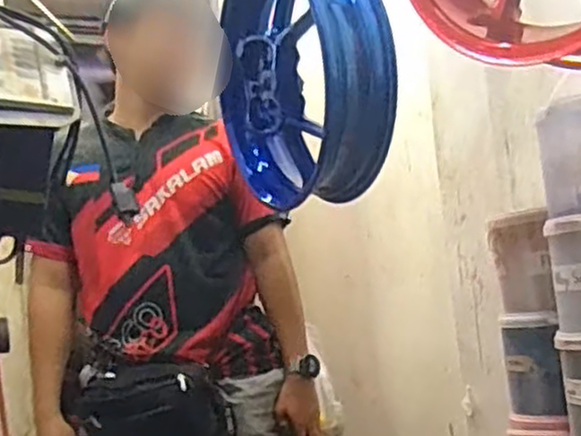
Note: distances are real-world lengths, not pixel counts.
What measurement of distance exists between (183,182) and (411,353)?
80.8cm

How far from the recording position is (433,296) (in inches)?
68.56

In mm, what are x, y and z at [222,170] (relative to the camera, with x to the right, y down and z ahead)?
(-129, -90, 1418)

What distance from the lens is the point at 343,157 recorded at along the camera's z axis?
1.042 metres

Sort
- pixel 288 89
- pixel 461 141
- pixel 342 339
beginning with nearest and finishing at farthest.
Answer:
pixel 288 89 < pixel 461 141 < pixel 342 339

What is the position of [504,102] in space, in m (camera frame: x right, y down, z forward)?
(0.391, -0.208, 1.295)

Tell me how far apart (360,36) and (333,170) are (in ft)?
0.625

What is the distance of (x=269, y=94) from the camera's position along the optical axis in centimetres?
111.5

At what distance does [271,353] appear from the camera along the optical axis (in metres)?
1.338

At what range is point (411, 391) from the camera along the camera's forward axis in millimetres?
1826

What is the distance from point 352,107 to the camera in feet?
3.295

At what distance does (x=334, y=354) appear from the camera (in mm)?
2124

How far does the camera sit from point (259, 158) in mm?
1216

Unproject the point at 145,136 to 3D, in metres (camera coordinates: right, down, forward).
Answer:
(-0.276, -0.152, 1.429)

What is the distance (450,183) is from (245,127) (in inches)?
17.25

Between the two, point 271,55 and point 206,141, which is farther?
point 206,141

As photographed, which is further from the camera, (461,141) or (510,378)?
(461,141)

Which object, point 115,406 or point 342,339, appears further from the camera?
point 342,339

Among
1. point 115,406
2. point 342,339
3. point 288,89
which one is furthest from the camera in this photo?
point 342,339

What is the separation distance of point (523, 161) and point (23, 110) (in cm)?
83.8

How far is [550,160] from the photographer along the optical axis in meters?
1.058

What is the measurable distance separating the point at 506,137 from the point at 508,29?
24.53 inches

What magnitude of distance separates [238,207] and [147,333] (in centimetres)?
30.3
